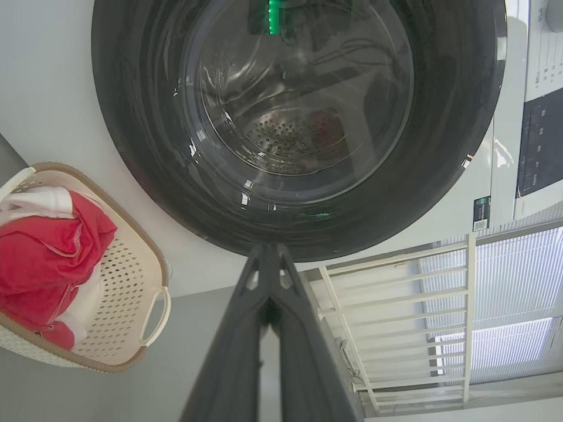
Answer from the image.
Prompt: is pixel column 219, row 247 further away than 31 inches from cam
(yes/no)
Response: no

Prompt: How far off is pixel column 138, row 299 from whoever took this picture? A rough figure will do.
Response: approximately 21 inches

Prompt: Pixel column 103, row 215: less than 9.5 inches from camera? (yes/no)
Response: no

Prompt: Checking: how far is pixel column 207, row 250 from my camera right now? A rough figure will do.
Response: approximately 22 inches

